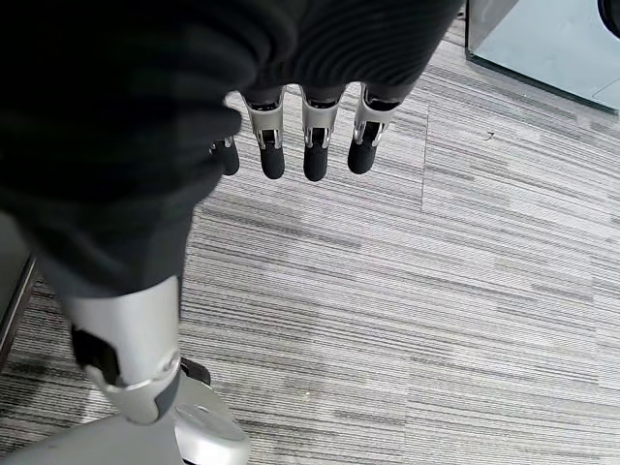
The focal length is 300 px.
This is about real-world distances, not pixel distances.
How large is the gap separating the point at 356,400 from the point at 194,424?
0.375m

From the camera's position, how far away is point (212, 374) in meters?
0.492

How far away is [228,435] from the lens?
0.242m

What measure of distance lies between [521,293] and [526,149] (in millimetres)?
355

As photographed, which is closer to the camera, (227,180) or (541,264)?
(227,180)

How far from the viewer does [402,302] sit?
0.589 m

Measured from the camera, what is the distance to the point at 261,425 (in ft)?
1.600

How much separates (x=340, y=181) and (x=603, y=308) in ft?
2.173

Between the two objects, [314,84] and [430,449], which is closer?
[314,84]

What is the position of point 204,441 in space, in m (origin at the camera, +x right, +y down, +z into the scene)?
(-0.065, 0.141, 0.222)

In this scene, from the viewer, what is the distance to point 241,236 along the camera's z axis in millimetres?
555

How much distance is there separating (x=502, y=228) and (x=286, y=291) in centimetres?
50.3

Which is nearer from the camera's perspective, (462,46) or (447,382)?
(447,382)

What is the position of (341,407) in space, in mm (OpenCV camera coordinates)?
(79, 274, 521)

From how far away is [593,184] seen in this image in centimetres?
75.7

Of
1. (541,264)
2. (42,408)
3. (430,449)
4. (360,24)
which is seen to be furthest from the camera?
(541,264)

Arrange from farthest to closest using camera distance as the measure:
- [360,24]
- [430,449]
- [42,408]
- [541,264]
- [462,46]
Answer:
[462,46] > [541,264] > [430,449] > [42,408] > [360,24]

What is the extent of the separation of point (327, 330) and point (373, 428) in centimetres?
17.9

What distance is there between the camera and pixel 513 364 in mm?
605

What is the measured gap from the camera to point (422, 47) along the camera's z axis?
0.086 meters

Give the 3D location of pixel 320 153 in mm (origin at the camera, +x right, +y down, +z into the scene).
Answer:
(15, -56, 183)

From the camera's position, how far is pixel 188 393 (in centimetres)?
27.1

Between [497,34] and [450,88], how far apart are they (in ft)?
0.447
